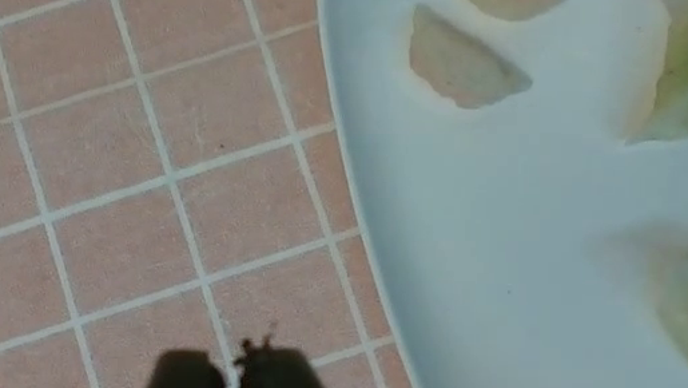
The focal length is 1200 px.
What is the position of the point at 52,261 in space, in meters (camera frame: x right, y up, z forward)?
(-0.104, -0.024, 0.423)

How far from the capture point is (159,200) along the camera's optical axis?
43.0cm

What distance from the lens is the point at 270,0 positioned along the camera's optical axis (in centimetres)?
44.7

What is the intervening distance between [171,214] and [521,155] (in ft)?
0.41

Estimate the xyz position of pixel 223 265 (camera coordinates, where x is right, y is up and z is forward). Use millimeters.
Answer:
(-42, -25, 427)

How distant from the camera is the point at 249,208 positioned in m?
0.43

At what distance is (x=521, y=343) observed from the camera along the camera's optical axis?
0.42 metres

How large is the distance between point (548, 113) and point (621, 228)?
0.05m

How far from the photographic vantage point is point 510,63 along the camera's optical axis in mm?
442

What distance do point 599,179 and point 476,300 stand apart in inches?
2.41

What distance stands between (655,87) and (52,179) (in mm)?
217

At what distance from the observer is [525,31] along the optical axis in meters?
0.45

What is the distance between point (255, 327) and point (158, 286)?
0.04 meters

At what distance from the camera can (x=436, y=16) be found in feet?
1.44

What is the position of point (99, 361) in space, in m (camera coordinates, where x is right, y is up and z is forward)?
(-0.085, -0.059, 0.417)

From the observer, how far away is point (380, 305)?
1.400ft

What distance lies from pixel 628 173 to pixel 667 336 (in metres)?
0.06

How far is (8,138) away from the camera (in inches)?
16.97
